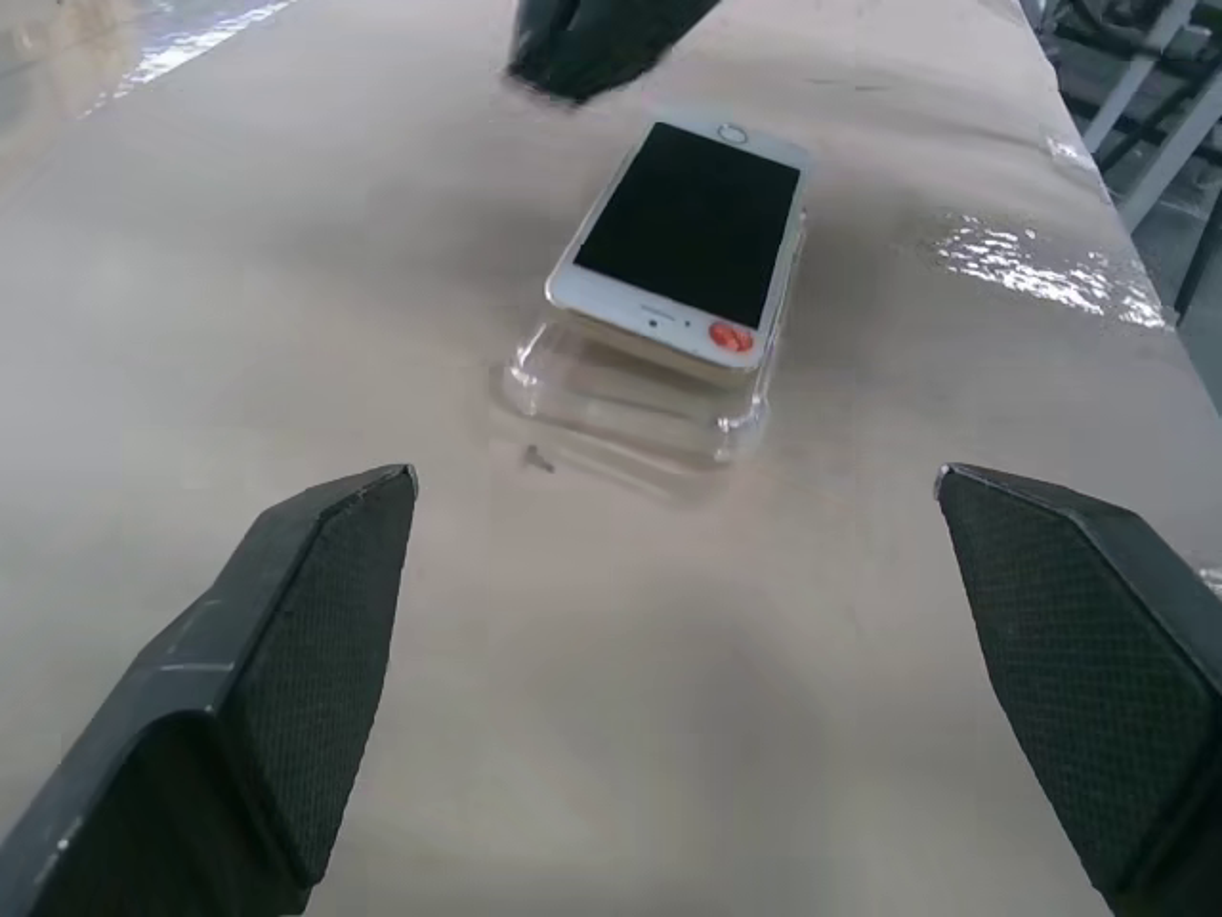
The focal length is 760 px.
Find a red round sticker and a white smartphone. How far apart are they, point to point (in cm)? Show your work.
Red round sticker: pixel (732, 339), depth: about 17.7 cm
White smartphone: pixel (676, 266), depth: about 19.1 cm
Gap across the image: about 2.4 cm
Depth gap = 19.1 - 17.7 = 1.4 cm
Straight-line distance = sqrt(gap across the image^2 + depth gap^2) = sqrt(2.4^2 + 1.4^2) = 2.8 cm
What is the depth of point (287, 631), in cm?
6.3
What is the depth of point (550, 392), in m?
0.178
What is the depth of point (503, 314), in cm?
19.5
